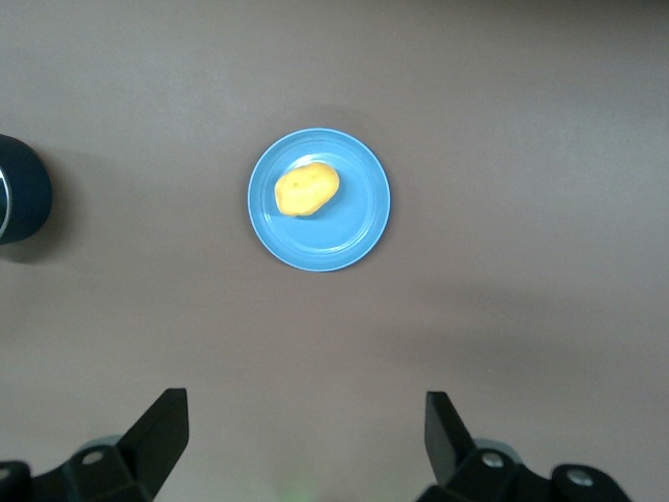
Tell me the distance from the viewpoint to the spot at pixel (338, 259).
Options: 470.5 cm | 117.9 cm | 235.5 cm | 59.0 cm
59.0 cm
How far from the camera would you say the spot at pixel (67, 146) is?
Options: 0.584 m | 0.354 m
0.584 m
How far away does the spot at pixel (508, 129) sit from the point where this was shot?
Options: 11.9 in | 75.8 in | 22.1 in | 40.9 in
22.1 in
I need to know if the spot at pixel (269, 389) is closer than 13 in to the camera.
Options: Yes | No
No
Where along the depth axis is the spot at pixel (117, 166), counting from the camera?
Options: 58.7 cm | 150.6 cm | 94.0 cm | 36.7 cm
58.7 cm
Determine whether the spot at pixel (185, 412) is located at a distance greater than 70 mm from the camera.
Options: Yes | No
Yes
